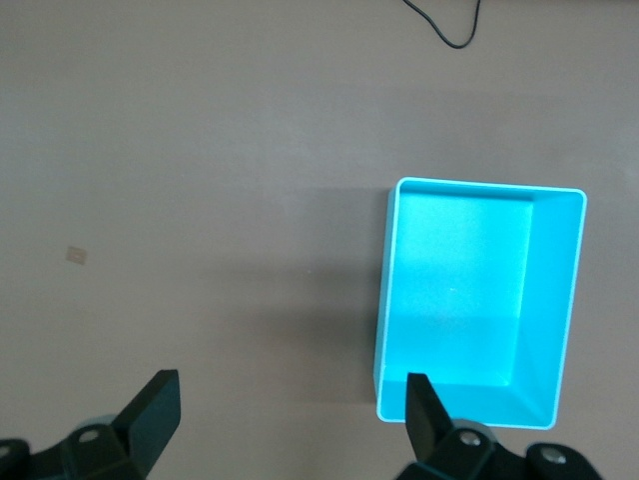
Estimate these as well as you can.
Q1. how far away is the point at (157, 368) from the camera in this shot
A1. 24 inches.

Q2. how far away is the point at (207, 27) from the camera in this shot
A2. 22 inches.

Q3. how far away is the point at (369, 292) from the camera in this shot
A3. 23 inches.

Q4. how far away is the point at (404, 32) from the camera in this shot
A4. 22 inches.

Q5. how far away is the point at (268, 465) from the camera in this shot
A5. 24 inches.

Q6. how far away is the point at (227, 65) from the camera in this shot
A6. 22 inches.

